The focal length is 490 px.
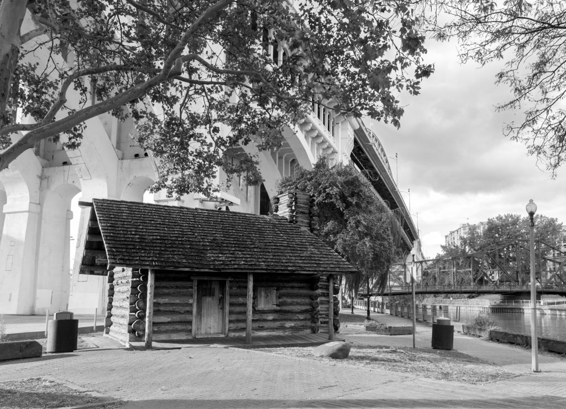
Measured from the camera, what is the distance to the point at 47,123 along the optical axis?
921 centimetres

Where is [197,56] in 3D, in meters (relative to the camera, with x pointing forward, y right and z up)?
(10.50, -1.82, 3.14)

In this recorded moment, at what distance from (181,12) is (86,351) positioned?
9.50 meters

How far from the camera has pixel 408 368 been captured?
11.6 meters

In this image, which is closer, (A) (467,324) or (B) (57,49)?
(B) (57,49)

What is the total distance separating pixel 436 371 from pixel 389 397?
375 centimetres

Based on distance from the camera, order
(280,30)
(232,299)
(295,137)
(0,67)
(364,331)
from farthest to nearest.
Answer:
1. (295,137)
2. (364,331)
3. (232,299)
4. (280,30)
5. (0,67)

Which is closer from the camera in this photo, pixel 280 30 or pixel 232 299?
pixel 280 30

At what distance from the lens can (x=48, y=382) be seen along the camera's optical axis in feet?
30.0

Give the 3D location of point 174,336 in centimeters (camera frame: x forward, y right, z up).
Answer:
(1585, -348, -424)

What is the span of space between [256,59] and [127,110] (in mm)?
19644

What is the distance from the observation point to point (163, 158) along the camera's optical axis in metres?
14.8

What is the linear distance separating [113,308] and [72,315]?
3.82 m

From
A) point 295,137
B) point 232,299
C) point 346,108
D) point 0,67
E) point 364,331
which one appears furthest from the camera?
point 295,137

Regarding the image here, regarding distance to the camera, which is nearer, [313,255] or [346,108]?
[346,108]

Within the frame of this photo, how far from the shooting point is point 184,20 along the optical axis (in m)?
12.8

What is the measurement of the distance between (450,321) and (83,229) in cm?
2020

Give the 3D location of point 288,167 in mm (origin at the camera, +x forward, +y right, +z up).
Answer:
(43156, 506, 3253)

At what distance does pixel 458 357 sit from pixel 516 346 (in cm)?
667

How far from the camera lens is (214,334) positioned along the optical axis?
16703 mm

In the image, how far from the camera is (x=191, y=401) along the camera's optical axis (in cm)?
770

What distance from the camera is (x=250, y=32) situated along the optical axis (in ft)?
41.7

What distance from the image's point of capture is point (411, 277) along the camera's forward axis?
50.1 ft
